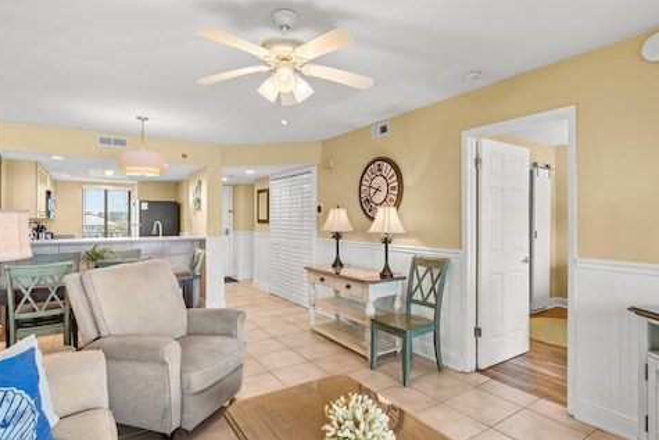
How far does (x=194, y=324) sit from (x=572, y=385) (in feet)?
9.02

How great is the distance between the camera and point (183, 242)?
5.60 metres

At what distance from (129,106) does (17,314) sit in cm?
205

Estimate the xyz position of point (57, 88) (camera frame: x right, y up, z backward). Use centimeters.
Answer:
(-226, 109, -332)

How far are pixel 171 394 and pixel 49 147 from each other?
3.90 metres

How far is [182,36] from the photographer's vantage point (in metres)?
2.39

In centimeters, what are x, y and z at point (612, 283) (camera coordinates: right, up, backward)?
(181, -41, -233)

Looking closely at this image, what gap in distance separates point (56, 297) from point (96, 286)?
1153 mm

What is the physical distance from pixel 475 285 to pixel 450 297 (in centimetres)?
27

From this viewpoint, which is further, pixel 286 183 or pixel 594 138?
pixel 286 183

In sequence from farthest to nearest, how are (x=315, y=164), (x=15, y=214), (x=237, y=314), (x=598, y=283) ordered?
1. (x=315, y=164)
2. (x=237, y=314)
3. (x=598, y=283)
4. (x=15, y=214)

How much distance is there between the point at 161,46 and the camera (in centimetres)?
252

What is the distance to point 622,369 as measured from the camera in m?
2.28

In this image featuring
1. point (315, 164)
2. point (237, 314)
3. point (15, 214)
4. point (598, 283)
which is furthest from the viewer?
point (315, 164)

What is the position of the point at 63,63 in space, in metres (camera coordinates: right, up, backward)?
(-1.87, 1.10, -2.81)

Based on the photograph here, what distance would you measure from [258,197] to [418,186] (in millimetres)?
4482

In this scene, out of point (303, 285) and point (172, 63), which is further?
point (303, 285)

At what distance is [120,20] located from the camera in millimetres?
2211

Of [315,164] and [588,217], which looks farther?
[315,164]

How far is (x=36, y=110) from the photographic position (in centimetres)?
400

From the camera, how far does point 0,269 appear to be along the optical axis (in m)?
4.58

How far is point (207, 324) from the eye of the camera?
114 inches

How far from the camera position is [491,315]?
133 inches
